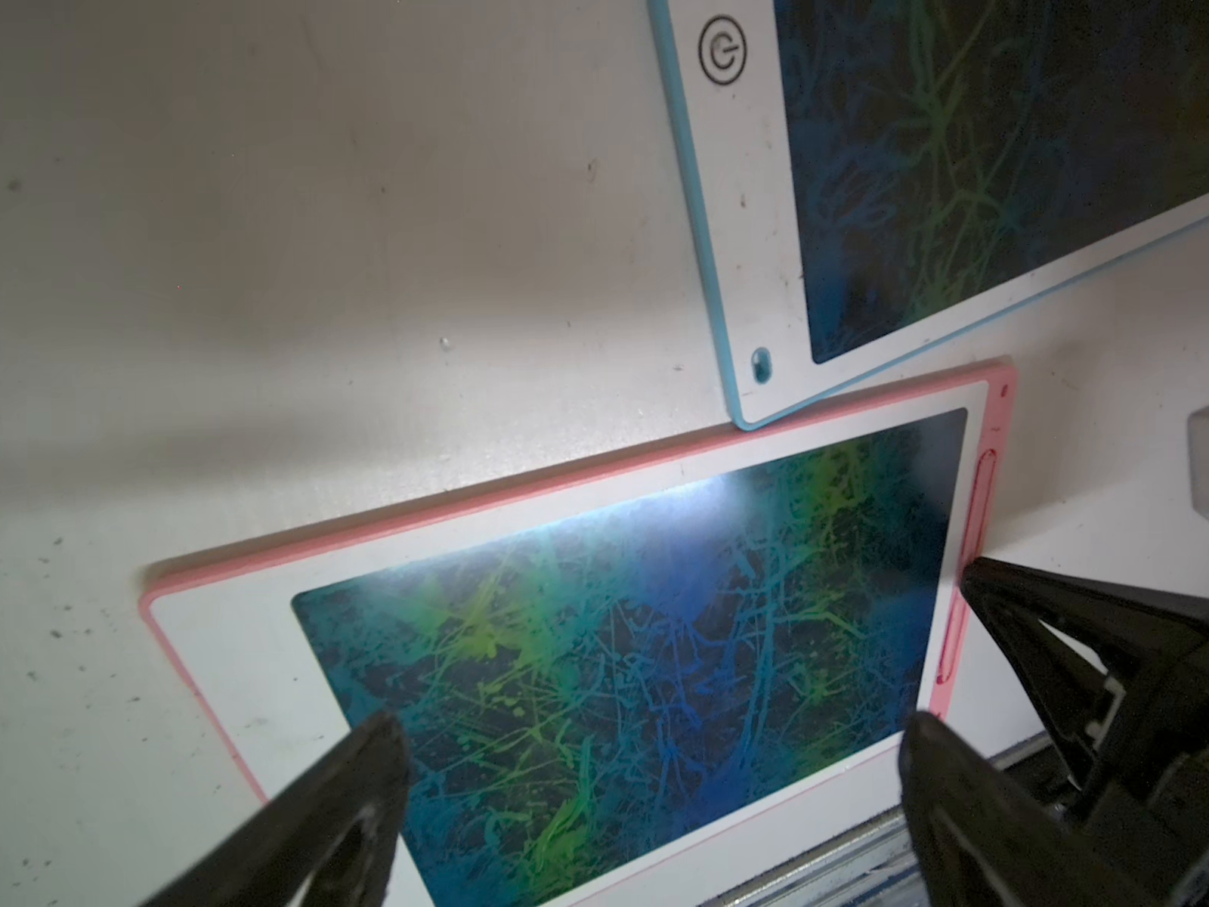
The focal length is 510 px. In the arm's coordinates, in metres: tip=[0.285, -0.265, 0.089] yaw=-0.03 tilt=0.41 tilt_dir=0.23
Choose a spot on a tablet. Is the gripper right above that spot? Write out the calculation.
Tablet: at (653, 637)
Where the gripper would land: (563, 543)
Gap right in the picture ≈ 0.030 m
Gap up in the picture ≈ -0.044 m
Picture right, in the arm's axes = (cos(yaw), sin(yaw)) = (cos(-0.03), sin(-0.03)) = (1.000, -0.030)
Picture up, in the arm's axes = (-sin(yaw), cos(yaw)) = (0.030, 1.000)
Move = gap right × picture right + gap up × picture up = 0.030 × (1.000, -0.030) + (-0.044) × (0.030, 1.000) = (0.029, -0.045) m
New position = tip + move = (0.285, -0.265) + (0.029, -0.045) = (0.314, -0.310) m
Length of the move = √(0.029² + (-0.045)²) = 0.054 m
Lined up (within 0.02 m)? 0.054 ≥ 0.02, so no
